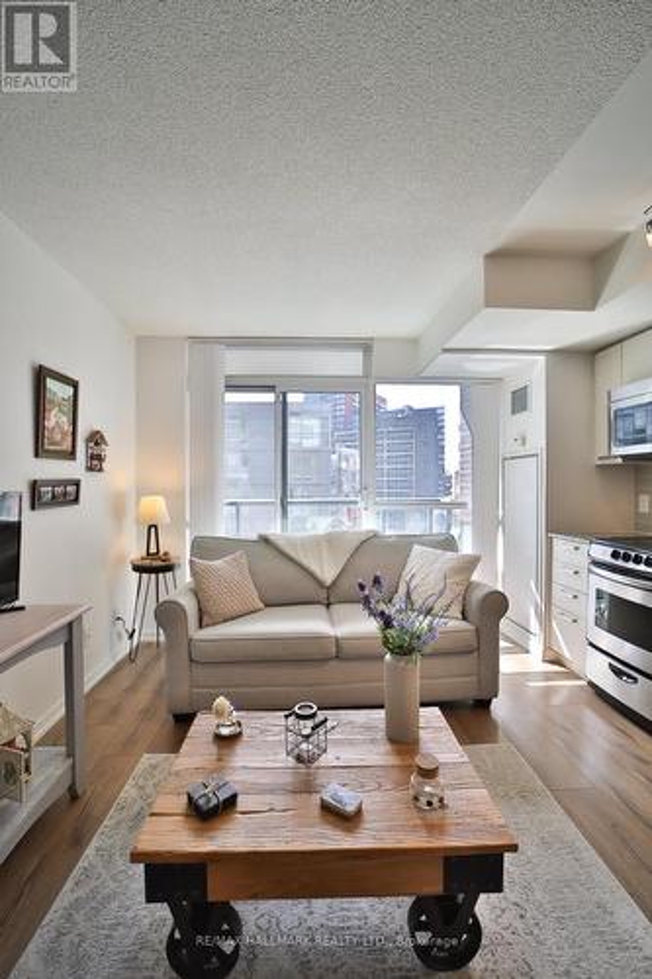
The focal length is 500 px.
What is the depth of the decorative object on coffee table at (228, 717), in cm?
183.1
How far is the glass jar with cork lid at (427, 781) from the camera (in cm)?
142.7
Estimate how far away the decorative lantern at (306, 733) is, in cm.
166.8
